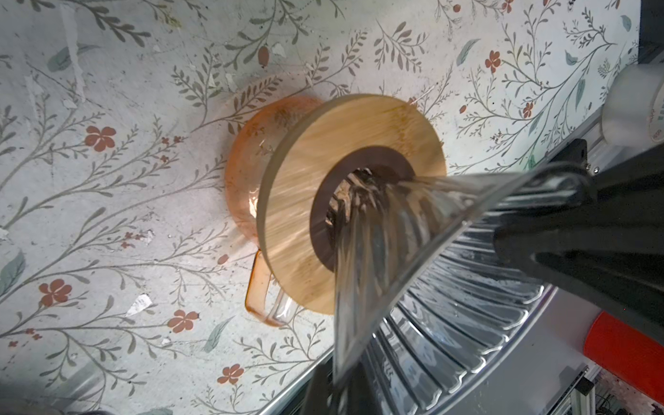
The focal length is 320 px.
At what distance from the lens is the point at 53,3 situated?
0.502 feet

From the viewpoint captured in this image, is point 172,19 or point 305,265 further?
point 172,19

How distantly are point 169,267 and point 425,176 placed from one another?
171mm

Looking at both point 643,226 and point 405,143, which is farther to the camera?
point 405,143

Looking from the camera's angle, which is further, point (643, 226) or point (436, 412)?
point (436, 412)

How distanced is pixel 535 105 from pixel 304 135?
32.4cm

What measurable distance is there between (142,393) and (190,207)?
0.429 feet

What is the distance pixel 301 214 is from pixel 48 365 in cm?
19.2

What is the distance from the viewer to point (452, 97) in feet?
0.93

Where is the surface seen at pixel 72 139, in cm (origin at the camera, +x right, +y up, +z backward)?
(-13.7, 3.4, -17.2)

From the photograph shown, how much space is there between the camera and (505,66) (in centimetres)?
30.3

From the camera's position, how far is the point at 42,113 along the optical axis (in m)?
0.16

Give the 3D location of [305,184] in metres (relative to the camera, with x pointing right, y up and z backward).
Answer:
(-0.011, 0.009, -0.129)

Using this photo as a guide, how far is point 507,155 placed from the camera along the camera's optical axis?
34.3 cm

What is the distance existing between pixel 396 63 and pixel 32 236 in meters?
0.25

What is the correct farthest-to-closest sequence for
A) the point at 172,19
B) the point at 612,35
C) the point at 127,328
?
the point at 612,35 → the point at 127,328 → the point at 172,19

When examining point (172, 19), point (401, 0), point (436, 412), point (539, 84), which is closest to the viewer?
point (436, 412)

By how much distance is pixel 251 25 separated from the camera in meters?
0.19

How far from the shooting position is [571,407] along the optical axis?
2.150 feet

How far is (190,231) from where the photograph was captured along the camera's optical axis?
214mm

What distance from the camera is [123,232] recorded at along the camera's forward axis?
0.20 m

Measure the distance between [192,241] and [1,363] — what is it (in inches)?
4.60

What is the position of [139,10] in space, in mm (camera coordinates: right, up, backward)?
(-101, 97, -168)
